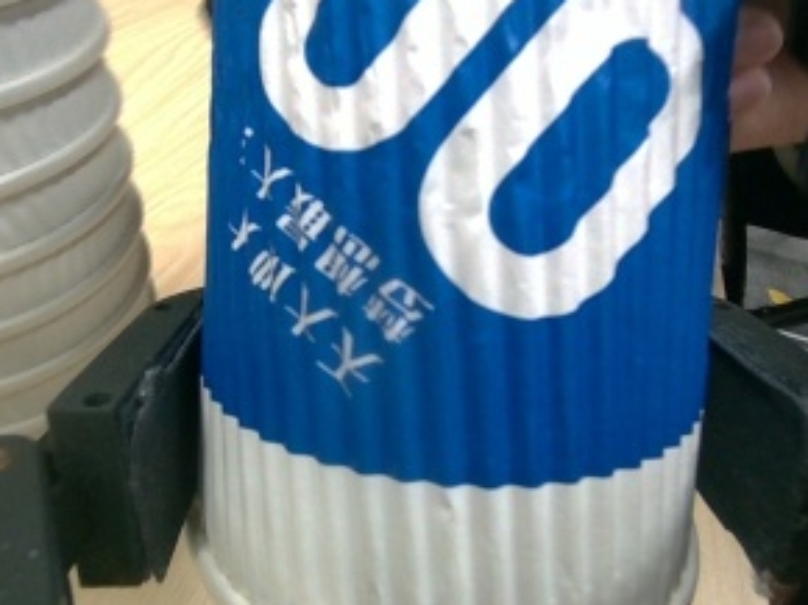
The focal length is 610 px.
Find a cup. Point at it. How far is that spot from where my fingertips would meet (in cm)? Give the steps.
Where the fingertips would meet: pixel (428, 324), depth: about 11.4 cm
Cup: pixel (455, 296), depth: about 5.1 cm
Forward = object depth - fingertip depth = 5.1 - 11.4 = -6.3 cm
Right of the fingertips: about -0.3 cm
Down from the fingertips: about -0.6 cm
Straight-line distance = sqrt(forward^2 + right^2 + down^2) = sqrt((-6.3)^2 + (-0.3)^2 + (-0.6)^2) = 6.3 cm
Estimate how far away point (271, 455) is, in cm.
6.0
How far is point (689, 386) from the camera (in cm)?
5.9
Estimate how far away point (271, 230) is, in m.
0.055
